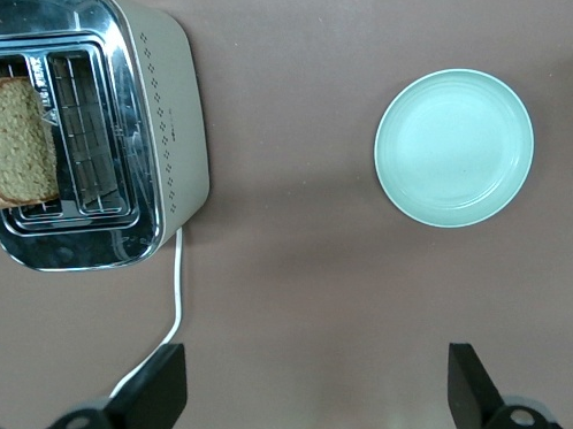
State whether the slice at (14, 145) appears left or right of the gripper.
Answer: left
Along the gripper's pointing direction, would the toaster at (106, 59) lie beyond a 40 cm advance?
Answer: no
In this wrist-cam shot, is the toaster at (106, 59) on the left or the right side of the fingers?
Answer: left
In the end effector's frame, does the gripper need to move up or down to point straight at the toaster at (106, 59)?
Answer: up
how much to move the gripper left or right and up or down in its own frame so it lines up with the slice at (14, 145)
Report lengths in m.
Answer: left: 0.265 m, up: 0.077 m
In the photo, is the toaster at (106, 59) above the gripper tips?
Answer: yes
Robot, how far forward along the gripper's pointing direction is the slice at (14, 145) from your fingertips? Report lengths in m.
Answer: about 0.209 m
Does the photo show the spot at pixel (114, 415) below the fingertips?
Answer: yes
